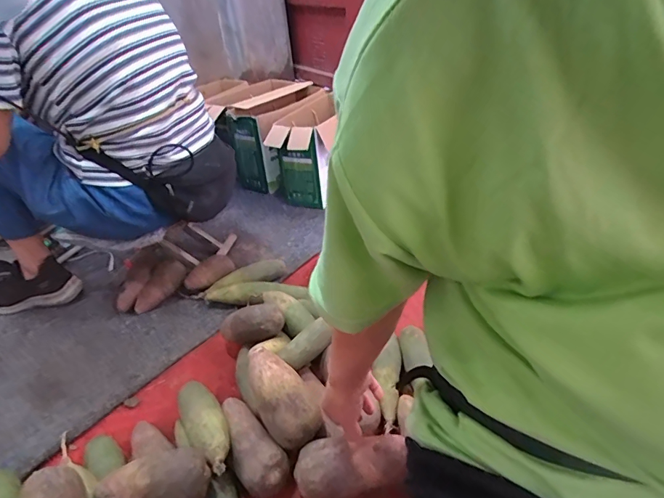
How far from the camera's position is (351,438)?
57.6cm

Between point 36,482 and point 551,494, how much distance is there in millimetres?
533

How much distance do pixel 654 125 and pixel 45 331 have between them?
117.6cm

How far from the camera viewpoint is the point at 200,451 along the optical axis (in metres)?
0.580

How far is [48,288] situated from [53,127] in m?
0.441

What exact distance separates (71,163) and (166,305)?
0.373 metres

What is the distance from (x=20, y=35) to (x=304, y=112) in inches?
34.42

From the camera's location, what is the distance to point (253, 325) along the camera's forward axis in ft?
2.595

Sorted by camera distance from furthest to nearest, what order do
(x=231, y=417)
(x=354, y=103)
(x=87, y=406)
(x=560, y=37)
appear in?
1. (x=87, y=406)
2. (x=231, y=417)
3. (x=354, y=103)
4. (x=560, y=37)

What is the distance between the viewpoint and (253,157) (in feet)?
4.872

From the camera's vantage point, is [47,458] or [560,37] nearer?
[560,37]

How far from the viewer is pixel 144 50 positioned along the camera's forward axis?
0.799 metres

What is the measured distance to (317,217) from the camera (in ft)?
4.224

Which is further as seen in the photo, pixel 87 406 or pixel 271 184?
pixel 271 184

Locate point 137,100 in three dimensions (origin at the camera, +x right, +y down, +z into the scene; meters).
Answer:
(-0.357, -0.273, 0.800)

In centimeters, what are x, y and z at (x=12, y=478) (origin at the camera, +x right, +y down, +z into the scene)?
(-43.8, 31.6, 59.8)

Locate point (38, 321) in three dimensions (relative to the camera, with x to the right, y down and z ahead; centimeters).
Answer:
(-68.6, 16.9, 101.9)

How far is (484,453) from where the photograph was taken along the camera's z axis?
0.924 ft

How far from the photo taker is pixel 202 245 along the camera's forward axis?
1242mm

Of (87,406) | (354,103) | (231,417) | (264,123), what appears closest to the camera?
(354,103)

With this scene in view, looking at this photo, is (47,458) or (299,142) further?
(299,142)

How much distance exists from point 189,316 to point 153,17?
622mm

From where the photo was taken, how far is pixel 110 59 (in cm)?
75.4
